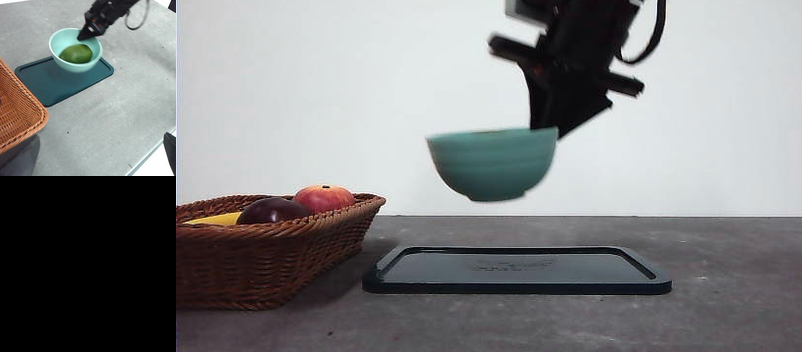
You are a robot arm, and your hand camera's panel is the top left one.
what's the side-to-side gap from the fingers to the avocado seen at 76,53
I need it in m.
0.074 m to the left to line up with the avocado seen at 76,53.

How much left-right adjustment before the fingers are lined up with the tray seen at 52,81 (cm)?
14.2 cm to the left, approximately.

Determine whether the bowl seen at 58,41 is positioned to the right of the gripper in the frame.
nope

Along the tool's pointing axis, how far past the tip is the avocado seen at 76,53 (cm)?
40.4 cm or so.

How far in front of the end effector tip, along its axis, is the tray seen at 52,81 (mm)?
I'd say 384 mm.

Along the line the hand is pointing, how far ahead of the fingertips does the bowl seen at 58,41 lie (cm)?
Around 41.0 cm to go.

